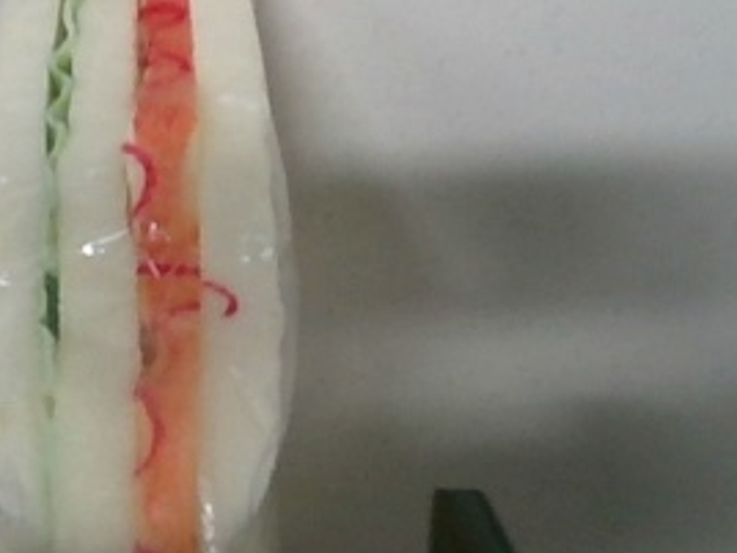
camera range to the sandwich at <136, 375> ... 154 millimeters.
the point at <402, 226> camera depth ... 230 millimeters.
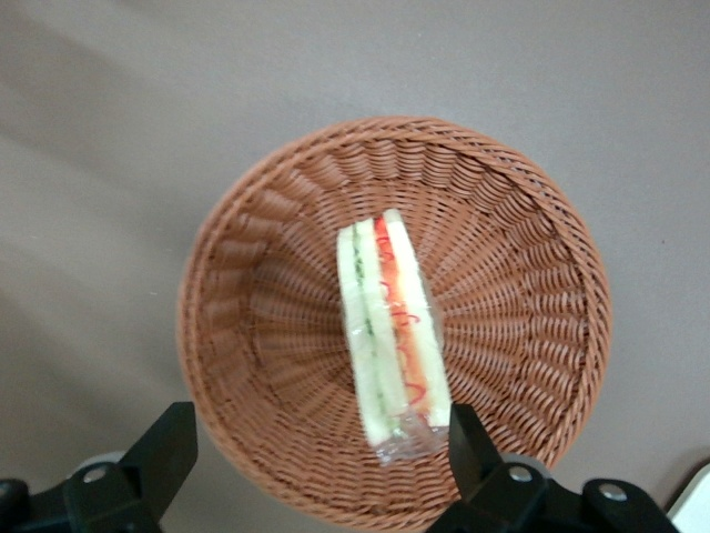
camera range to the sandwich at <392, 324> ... 247 millimeters.
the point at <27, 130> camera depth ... 327 millimeters.
